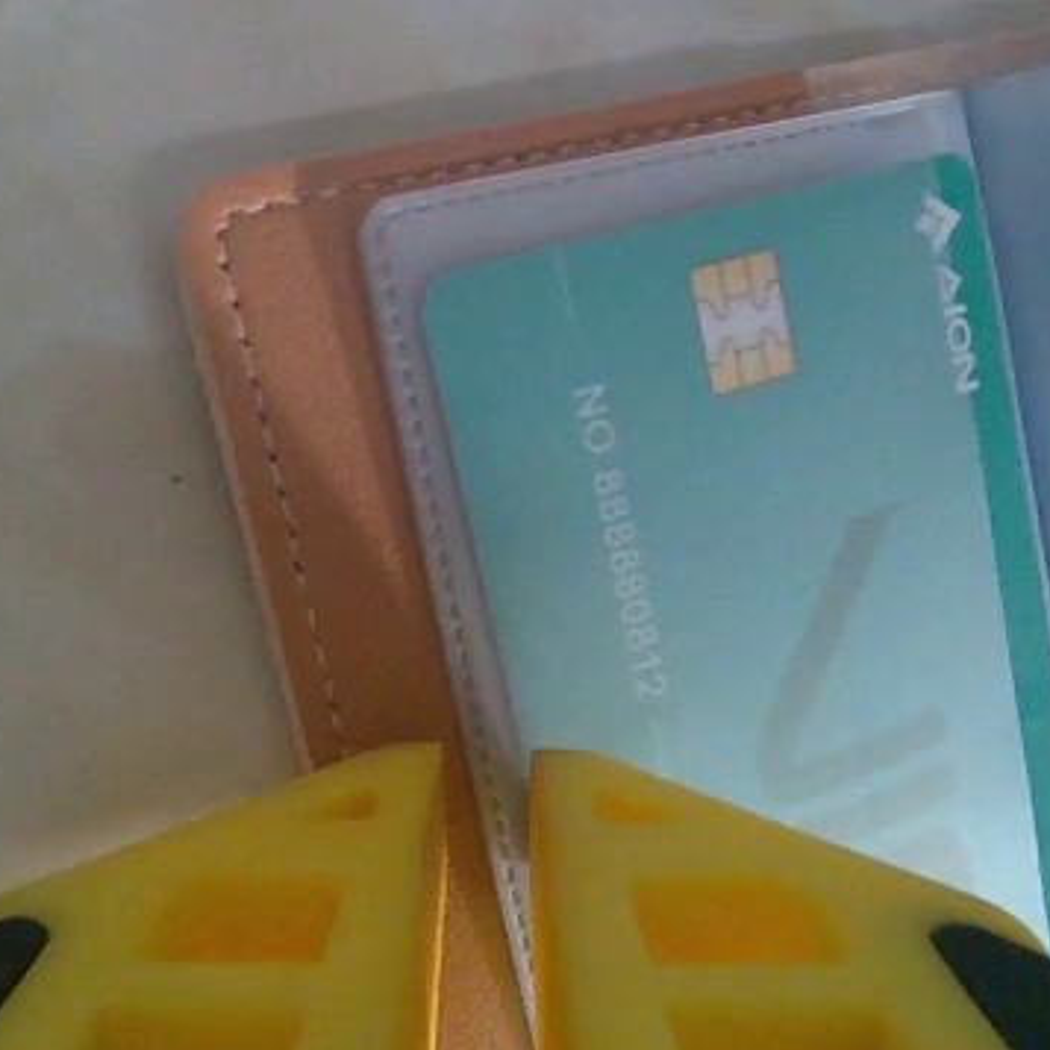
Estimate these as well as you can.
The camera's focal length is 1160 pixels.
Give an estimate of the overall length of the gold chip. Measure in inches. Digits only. 0.4
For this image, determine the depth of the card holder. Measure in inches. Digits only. 3.6
